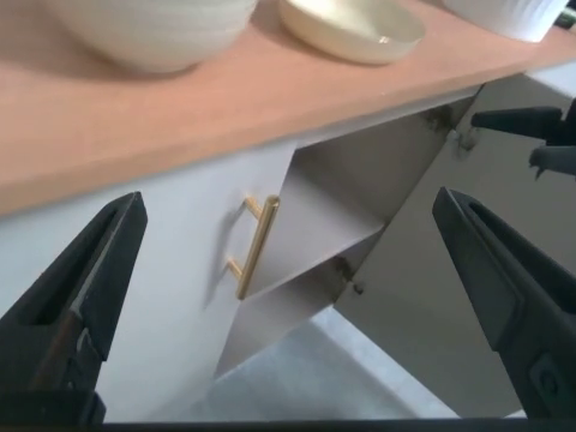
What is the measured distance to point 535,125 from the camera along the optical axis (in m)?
0.369

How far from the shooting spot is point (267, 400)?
38.02 inches

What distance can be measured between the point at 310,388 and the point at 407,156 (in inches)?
25.65

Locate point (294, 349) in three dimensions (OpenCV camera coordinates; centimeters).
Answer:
(1.6, 36.7, 106.9)

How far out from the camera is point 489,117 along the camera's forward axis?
0.368 m

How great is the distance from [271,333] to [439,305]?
39.1cm

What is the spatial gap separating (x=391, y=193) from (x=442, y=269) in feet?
0.565

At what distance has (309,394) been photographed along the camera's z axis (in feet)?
3.321

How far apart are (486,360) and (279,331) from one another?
17.59 inches

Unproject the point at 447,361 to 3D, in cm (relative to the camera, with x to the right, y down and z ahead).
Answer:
(33.3, 30.7, 83.6)

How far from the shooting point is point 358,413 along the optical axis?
3.333 feet

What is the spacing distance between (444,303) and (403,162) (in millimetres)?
290

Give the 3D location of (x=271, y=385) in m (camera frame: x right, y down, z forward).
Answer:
(-0.043, 0.435, 0.992)

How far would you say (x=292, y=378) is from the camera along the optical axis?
3.349 feet

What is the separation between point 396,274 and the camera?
2.701ft

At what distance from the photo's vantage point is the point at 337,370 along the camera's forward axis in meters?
1.078

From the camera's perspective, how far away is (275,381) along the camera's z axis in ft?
3.284
